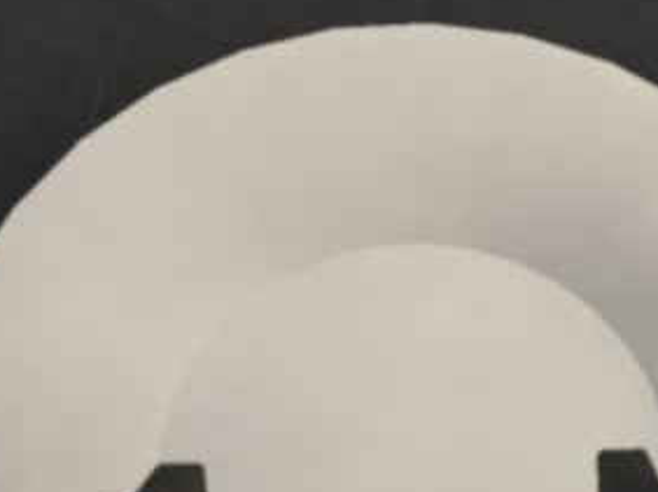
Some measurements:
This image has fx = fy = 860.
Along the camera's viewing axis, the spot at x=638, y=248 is 14.8 centimetres out.
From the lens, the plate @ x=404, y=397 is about 16.4 centimetres away.
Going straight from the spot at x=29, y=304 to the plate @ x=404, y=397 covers 6.9 centimetres.
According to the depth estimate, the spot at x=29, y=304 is 15.9 centimetres from the camera.
